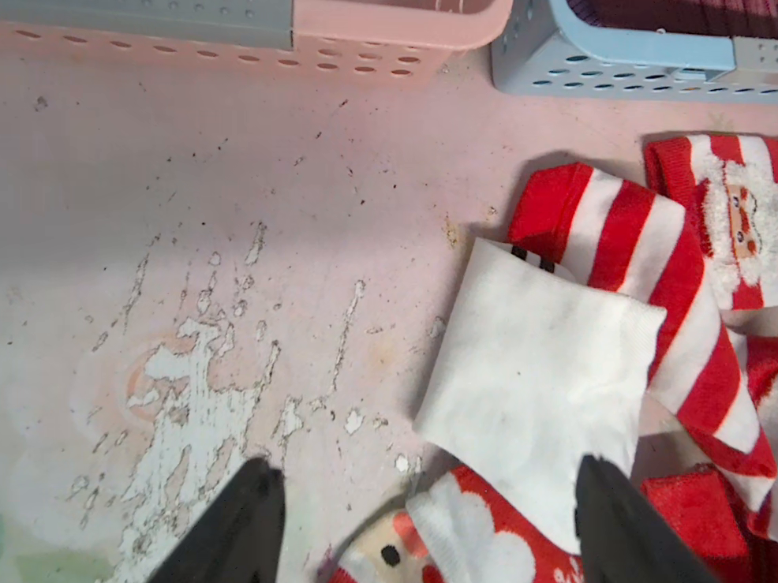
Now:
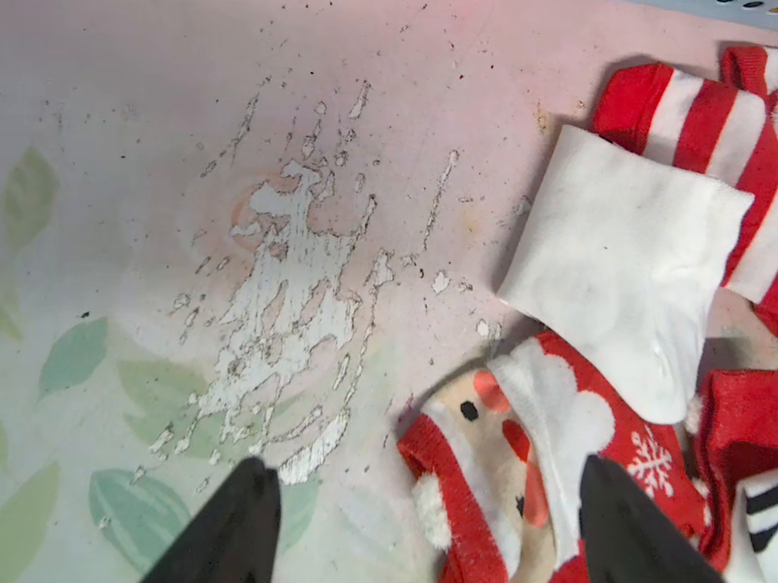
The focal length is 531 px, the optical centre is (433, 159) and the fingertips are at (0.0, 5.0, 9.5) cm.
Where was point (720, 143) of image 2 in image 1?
[639, 248]
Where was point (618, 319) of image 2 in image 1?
[533, 450]
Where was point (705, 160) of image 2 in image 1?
[625, 264]
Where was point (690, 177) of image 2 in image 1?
[600, 296]
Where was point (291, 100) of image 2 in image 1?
[183, 255]
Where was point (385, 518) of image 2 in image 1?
out of view
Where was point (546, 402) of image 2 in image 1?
[464, 545]
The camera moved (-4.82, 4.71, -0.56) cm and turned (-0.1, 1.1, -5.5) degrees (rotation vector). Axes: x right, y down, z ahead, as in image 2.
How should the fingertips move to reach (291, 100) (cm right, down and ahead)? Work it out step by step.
Same point in image 1: (183, 255)
Lens distortion: small, but non-square pixels can throw off triangulation
Depth by eye ≈ 21.0 cm
Right of the camera = (x - centre x) × depth / focal length = (291 - 433) × 21.0 / 531 = -5.6 cm
Down from the camera = (y - centre y) × depth / focal length = (100 - 159) × 21.0 / 531 = -2.3 cm
From the fingertips = (right, down, depth) - fingertips = (-5.6, -2.3, 21.0) - (0.0, 5.0, 9.5) = (-5.6, -7.3, 11.5) cm
Between the fingers? no
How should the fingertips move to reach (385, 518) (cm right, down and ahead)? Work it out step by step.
Same point in image 1: out of view, so can't triangulate
Depth by eye ≈ 19.9 cm
Right of the camera ≈ -1.8 cm
Down from the camera ≈ 12.5 cm
From the fingertips = (right, down, depth) - fingertips = (-1.8, 12.5, 19.9) - (0.0, 5.0, 9.5) = (-1.8, 7.5, 10.4) cm
Between the fingers? no
